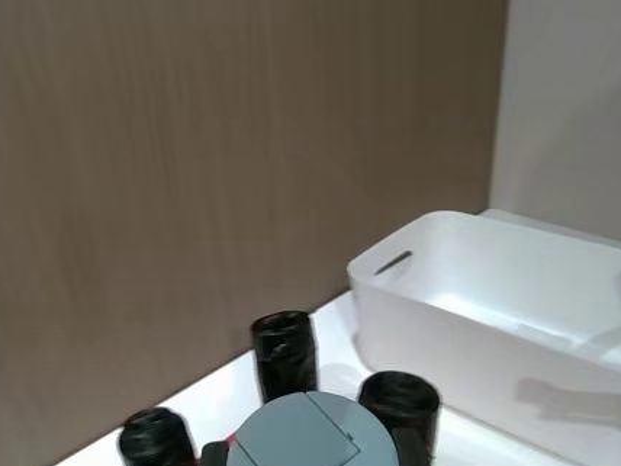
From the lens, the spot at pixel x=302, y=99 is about 60 cm away.
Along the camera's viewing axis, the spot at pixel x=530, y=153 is 88 cm out.
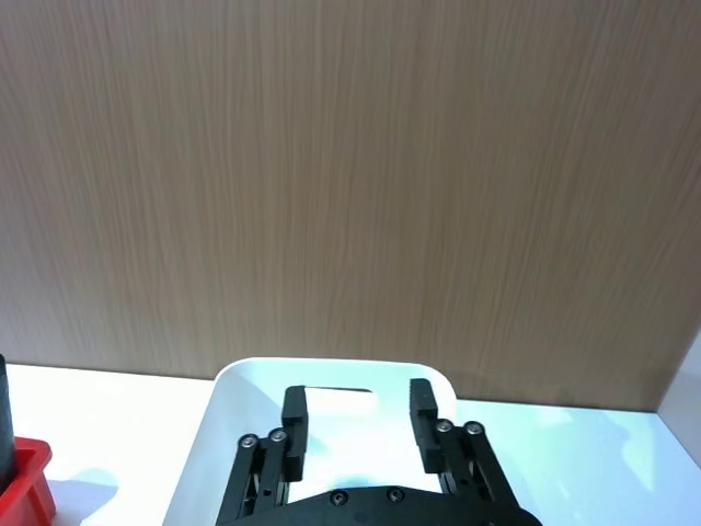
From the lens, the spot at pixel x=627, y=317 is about 43 cm away.
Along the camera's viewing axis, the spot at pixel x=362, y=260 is 42 cm out.
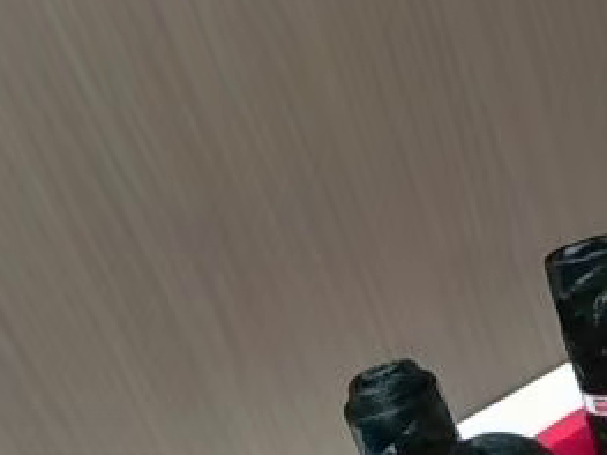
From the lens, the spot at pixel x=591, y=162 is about 61 cm away.
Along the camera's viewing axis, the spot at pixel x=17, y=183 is 51 cm out.
